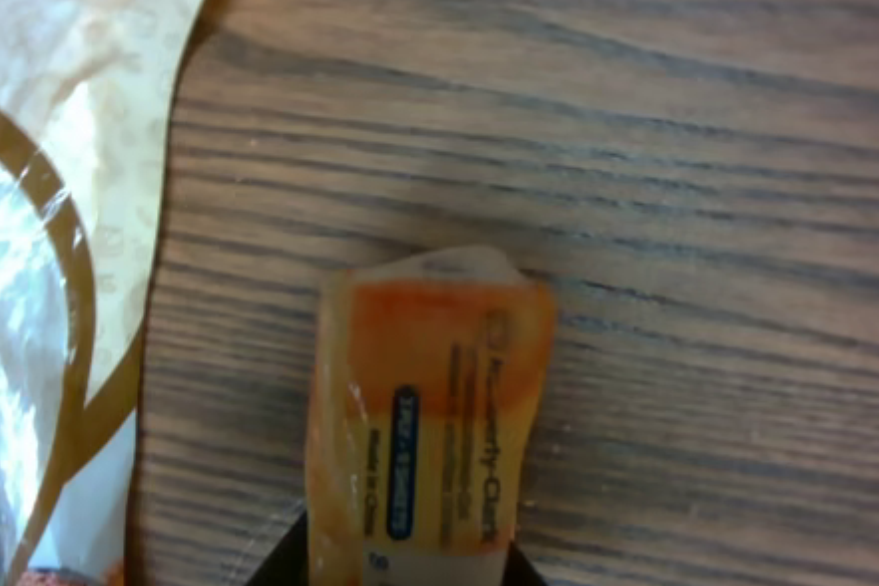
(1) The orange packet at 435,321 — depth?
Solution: Around 66 mm.
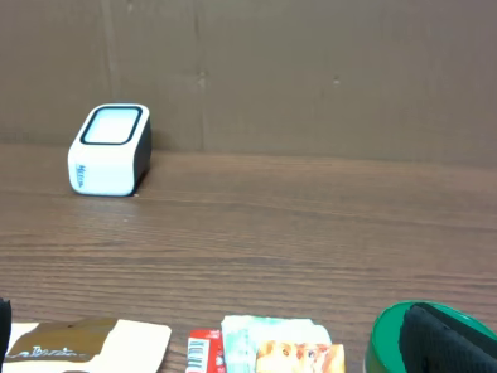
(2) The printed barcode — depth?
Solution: Around 304 mm.
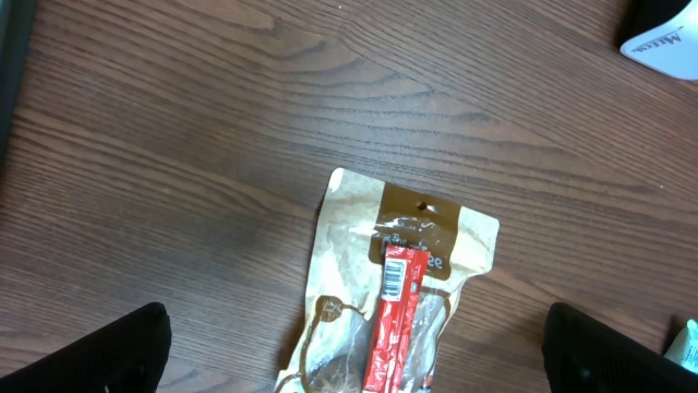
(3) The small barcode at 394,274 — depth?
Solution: Around 264 mm.
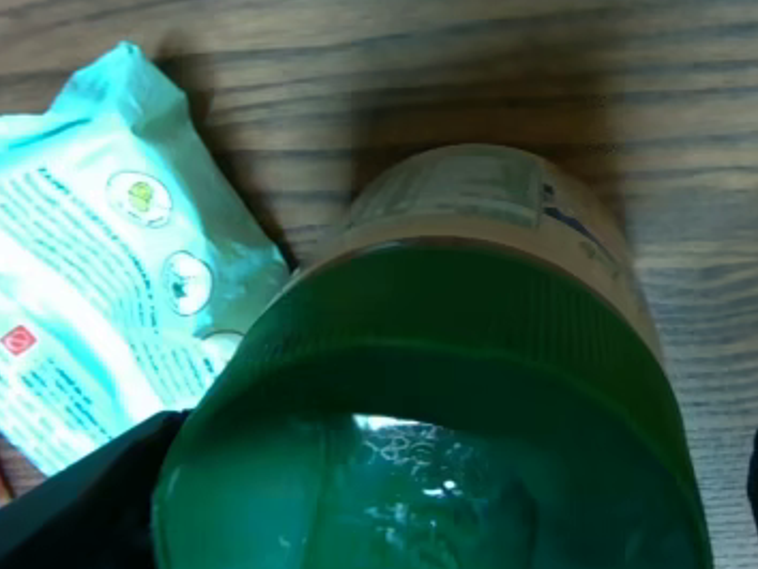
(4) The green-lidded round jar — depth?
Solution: Around 65 mm.
